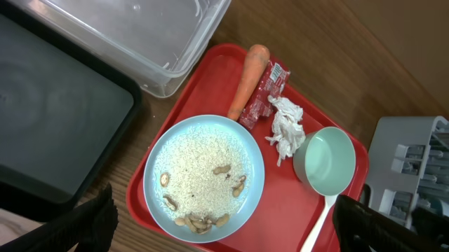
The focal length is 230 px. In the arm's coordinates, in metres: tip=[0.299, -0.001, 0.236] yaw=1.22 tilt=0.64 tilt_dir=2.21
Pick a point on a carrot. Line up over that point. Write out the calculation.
Carrot: at (247, 79)
Spot straight below the gripper: (158, 160)
Offset right in the image ≈ 0.126 m
Offset up in the image ≈ 0.123 m
Image right, in the arm's axes = (cos(yaw), sin(yaw)) = (cos(1.22), sin(1.22)) = (0.344, 0.939)
Image up, in the arm's axes = (-sin(yaw), cos(yaw)) = (-0.939, 0.344)
Move = offset right × image right + offset up × image up = 0.126 × (0.344, 0.939) + 0.123 × (-0.939, 0.344) = (-0.072, 0.161) m
Target = tip + move = (0.299, -0.001) + (-0.072, 0.161) = (0.227, 0.160) m
Distance to move = √((-0.072)² + 0.161²) = 0.176 m
Lined up before the move (within 0.02 m)? 0.176 ≥ 0.02, so no
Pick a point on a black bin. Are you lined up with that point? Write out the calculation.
Black bin: at (57, 133)
Spot straight below the gripper: (158, 160)
Offset right in the image ≈ -0.123 m
Offset up in the image ≈ 0.035 m
Image right, in the arm's axes = (cos(yaw), sin(yaw)) = (cos(1.22), sin(1.22)) = (0.344, 0.939)
Image up, in the arm's axes = (-sin(yaw), cos(yaw)) = (-0.939, 0.344)
Move = offset right × image right + offset up × image up = -0.123 × (0.344, 0.939) + 0.035 × (-0.939, 0.344) = (-0.075, -0.103) m
Target = tip + move = (0.299, -0.001) + (-0.075, -0.103) = (0.224, -0.104) m
Distance to move = √((-0.075)² + (-0.103)²) = 0.127 m
Lined up (within 0.02 m)? 0.127 ≥ 0.02, so no
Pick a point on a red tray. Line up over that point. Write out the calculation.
Red tray: at (281, 217)
Spot straight below the gripper: (158, 160)
Offset right in the image ≈ 0.216 m
Offset up in the image ≈ -0.106 m
Image right, in the arm's axes = (cos(yaw), sin(yaw)) = (cos(1.22), sin(1.22)) = (0.344, 0.939)
Image up, in the arm's axes = (-sin(yaw), cos(yaw)) = (-0.939, 0.344)
Move = offset right × image right + offset up × image up = 0.216 × (0.344, 0.939) + (-0.106) × (-0.939, 0.344) = (0.174, 0.166) m
Target = tip + move = (0.299, -0.001) + (0.174, 0.166) = (0.473, 0.165) m
Distance to move = √(0.174² + 0.166²) = 0.240 m
Lined up before the move (within 0.02 m)? 0.240 ≥ 0.02, so no
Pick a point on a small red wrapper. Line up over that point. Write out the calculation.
Small red wrapper: at (270, 88)
Spot straight below the gripper: (158, 160)
Offset right in the image ≈ 0.173 m
Offset up in the image ≈ 0.115 m
Image right, in the arm's axes = (cos(yaw), sin(yaw)) = (cos(1.22), sin(1.22)) = (0.344, 0.939)
Image up, in the arm's axes = (-sin(yaw), cos(yaw)) = (-0.939, 0.344)
Move = offset right × image right + offset up × image up = 0.173 × (0.344, 0.939) + 0.115 × (-0.939, 0.344) = (-0.048, 0.202) m
Target = tip + move = (0.299, -0.001) + (-0.048, 0.202) = (0.251, 0.201) m
Distance to move = √((-0.048)² + 0.202²) = 0.208 m
Lined up before the move (within 0.02 m)? 0.208 ≥ 0.02, so no
